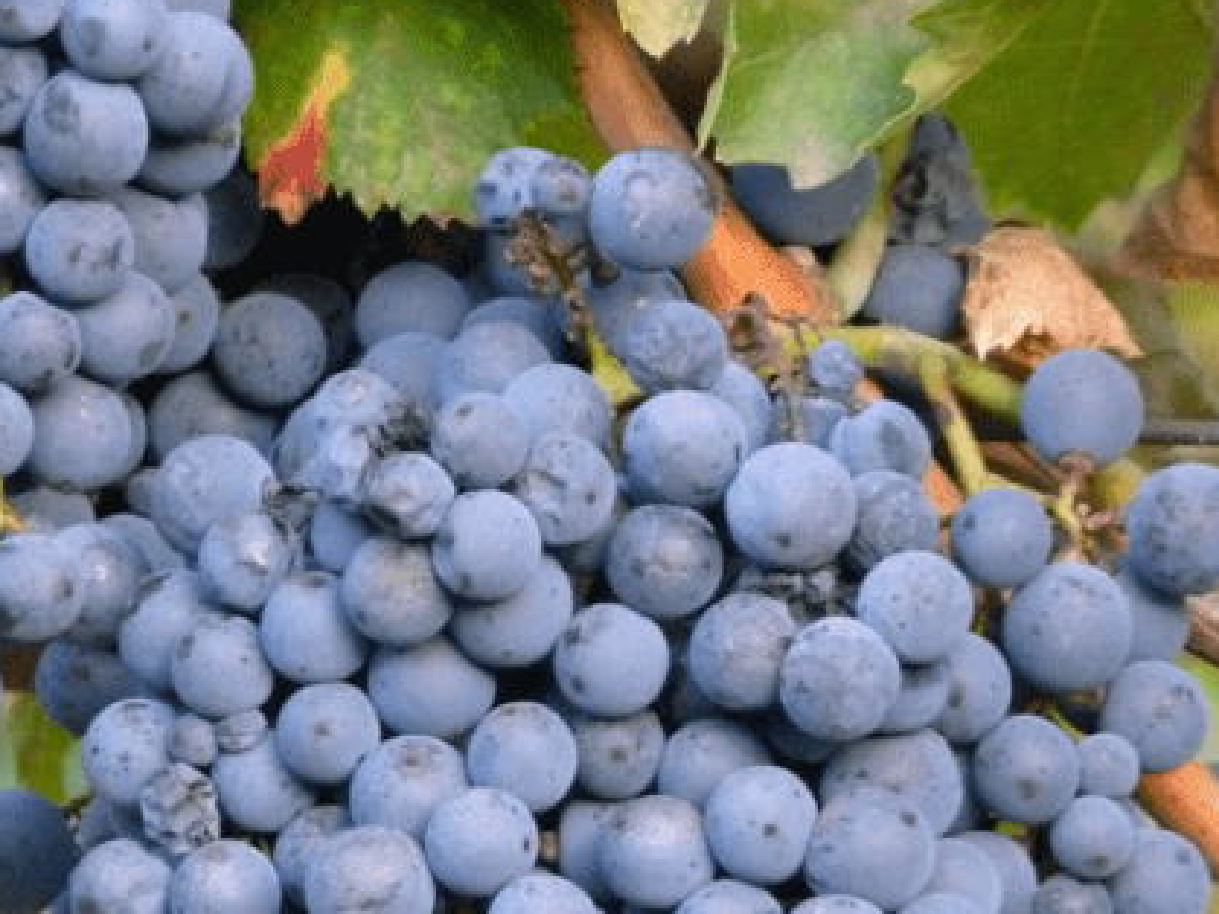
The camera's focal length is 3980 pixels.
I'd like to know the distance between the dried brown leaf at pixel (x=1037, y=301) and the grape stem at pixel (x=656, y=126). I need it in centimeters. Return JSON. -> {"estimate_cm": 4.9}
